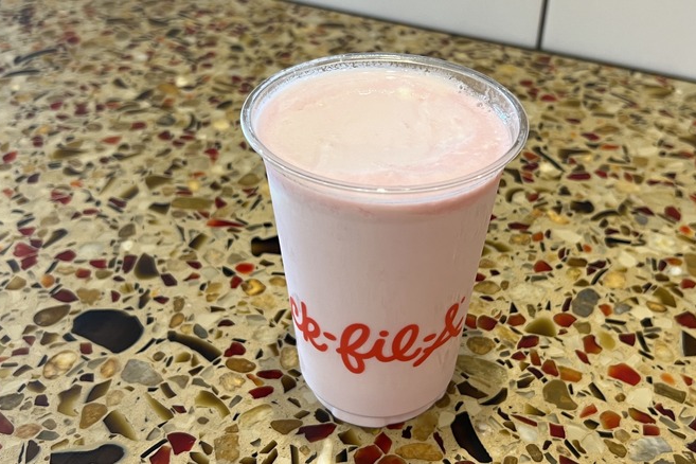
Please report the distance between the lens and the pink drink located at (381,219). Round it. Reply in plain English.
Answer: The pink drink located at (381,219) appears at a camera distance of 14 inches.
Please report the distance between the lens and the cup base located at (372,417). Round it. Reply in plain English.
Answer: The cup base located at (372,417) appears at a camera distance of 16 inches.
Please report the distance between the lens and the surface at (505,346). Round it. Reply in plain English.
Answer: The surface at (505,346) appears at a camera distance of 18 inches.
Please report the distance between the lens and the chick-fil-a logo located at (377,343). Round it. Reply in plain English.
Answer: The chick-fil-a logo located at (377,343) appears at a camera distance of 15 inches.
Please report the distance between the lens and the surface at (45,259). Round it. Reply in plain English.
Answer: The surface at (45,259) appears at a camera distance of 19 inches.
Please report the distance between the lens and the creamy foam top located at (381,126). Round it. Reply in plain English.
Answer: The creamy foam top located at (381,126) appears at a camera distance of 15 inches.
